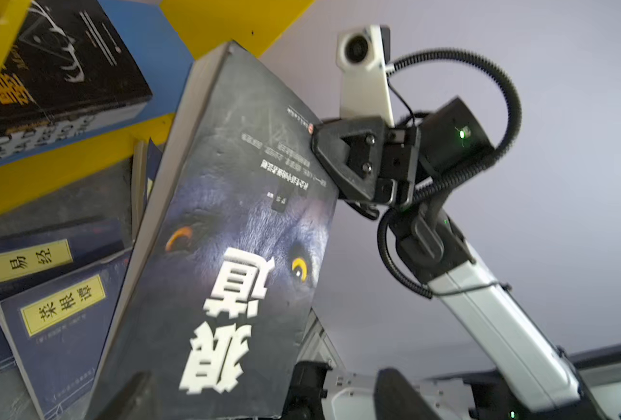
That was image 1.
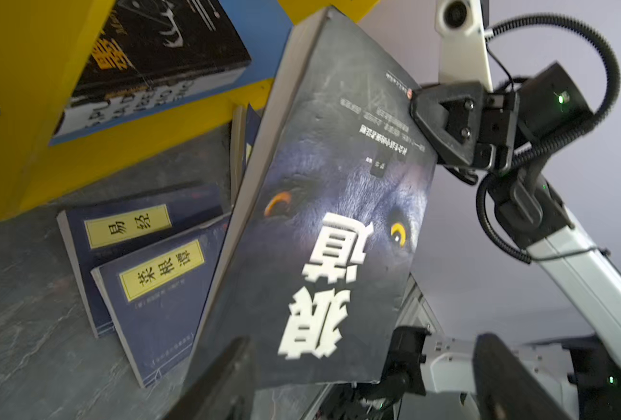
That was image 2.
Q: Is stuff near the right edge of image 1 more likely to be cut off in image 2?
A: yes
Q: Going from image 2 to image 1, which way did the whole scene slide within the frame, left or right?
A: left
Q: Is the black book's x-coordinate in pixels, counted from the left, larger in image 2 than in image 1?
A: yes
